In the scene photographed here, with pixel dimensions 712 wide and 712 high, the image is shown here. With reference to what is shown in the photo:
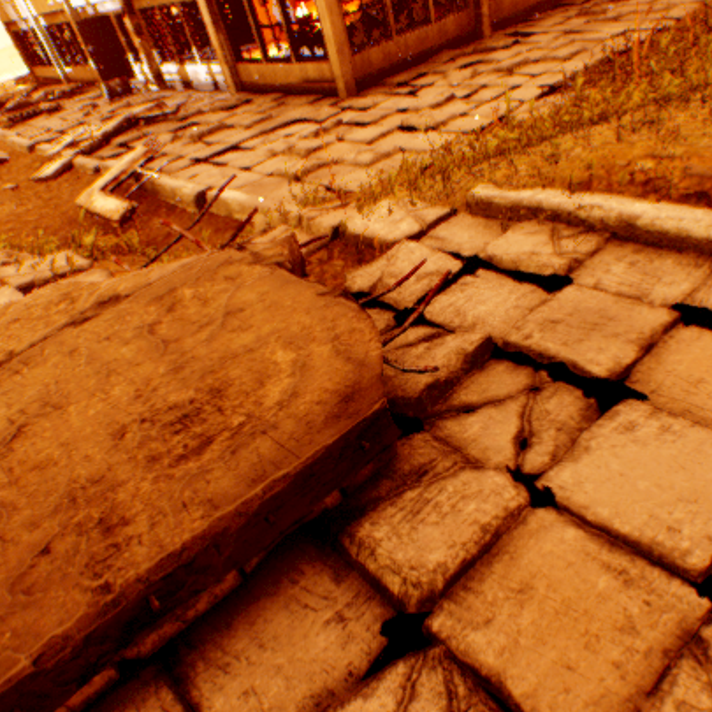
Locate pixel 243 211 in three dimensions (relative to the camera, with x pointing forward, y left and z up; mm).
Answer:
(9204, 1698, 2192)

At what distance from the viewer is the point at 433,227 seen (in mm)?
5346

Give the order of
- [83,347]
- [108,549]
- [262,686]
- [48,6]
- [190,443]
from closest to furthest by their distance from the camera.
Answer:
[262,686] → [108,549] → [190,443] → [83,347] → [48,6]

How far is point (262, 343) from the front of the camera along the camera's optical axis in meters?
3.28

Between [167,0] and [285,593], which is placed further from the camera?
[167,0]

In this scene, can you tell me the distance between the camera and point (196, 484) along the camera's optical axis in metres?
2.49

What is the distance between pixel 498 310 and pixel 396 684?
103 inches

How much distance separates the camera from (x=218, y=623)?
2.47 m

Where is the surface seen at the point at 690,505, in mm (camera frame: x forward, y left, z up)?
(2245, -1438, -644)

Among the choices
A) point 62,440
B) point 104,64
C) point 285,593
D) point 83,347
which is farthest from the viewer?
point 104,64

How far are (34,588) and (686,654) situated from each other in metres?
2.48

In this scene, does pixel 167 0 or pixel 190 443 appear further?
pixel 167 0

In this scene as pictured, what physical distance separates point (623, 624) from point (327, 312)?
2228 mm

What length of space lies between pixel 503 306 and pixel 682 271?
3.99 feet

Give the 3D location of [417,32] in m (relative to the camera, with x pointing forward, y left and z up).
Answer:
(14.73, -1.62, 7.97)

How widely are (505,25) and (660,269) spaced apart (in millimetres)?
15638

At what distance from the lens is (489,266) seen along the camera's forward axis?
4.40 meters

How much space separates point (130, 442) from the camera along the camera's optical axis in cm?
289

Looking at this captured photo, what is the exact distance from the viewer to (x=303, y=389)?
2827 mm

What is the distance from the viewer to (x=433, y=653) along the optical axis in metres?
2.06

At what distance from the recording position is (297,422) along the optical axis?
8.63ft

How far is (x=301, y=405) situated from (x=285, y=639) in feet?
3.42

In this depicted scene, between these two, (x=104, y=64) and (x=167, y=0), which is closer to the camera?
(x=167, y=0)
